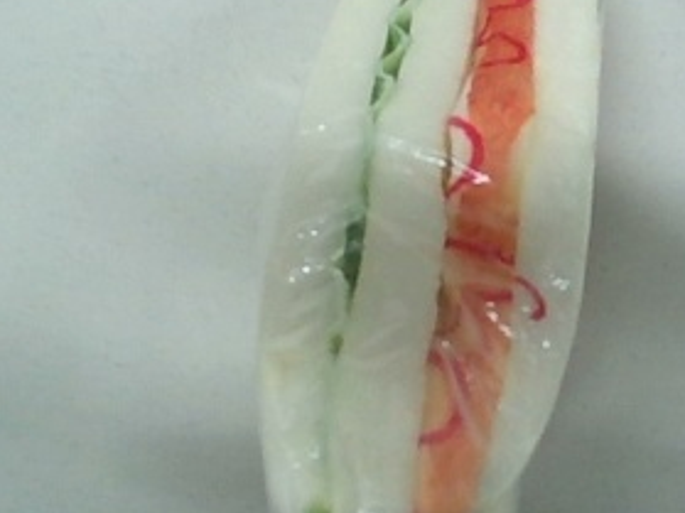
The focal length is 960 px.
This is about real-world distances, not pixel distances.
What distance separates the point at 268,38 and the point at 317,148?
8.6 centimetres

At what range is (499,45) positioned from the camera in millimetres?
149

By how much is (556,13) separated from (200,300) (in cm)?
12.1

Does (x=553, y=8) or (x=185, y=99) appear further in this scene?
(x=185, y=99)

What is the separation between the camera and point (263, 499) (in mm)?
252

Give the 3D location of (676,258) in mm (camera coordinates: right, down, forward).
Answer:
(79, 1, 217)

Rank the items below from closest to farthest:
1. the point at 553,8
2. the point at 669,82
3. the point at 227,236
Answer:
1. the point at 553,8
2. the point at 669,82
3. the point at 227,236

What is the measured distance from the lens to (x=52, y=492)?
0.26 m

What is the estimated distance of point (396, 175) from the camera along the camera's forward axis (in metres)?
0.14

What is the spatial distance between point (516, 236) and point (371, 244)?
0.81 inches

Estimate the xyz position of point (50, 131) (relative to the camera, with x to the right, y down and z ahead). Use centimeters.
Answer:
(-6.7, -3.0, 23.2)

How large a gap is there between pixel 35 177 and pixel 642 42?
14.5cm

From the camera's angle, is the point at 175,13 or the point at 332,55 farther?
the point at 175,13

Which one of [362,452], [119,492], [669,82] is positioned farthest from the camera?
[119,492]

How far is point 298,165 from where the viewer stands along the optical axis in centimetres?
13.9

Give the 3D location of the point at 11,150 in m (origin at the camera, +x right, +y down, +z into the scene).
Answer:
(-0.077, -0.025, 0.235)

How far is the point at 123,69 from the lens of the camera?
225 mm

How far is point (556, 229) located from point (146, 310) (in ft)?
0.44

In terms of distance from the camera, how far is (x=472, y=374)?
0.416 feet

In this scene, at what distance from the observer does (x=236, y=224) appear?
0.23 metres

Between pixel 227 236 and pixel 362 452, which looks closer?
pixel 362 452

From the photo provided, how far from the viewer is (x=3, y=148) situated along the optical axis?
0.23 metres

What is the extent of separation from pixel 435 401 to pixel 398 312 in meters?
0.01
